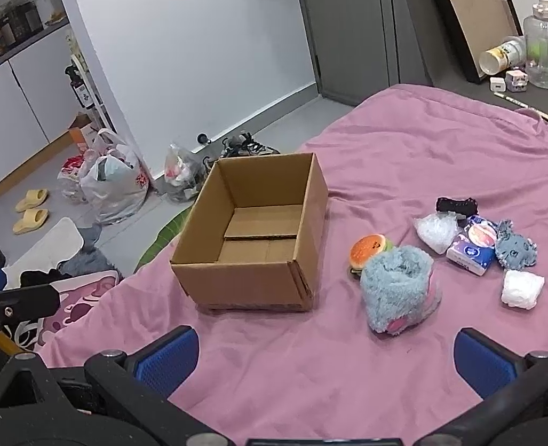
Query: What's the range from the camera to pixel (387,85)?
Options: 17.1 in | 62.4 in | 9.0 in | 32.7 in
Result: 62.4 in
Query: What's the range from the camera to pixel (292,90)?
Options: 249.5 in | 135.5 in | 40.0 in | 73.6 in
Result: 73.6 in
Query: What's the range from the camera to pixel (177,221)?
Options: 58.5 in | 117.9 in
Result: 58.5 in
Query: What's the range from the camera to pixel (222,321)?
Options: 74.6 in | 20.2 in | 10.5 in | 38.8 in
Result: 20.2 in
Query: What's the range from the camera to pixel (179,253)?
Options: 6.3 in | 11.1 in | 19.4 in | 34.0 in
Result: 19.4 in
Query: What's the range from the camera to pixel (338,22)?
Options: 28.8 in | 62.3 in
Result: 62.3 in
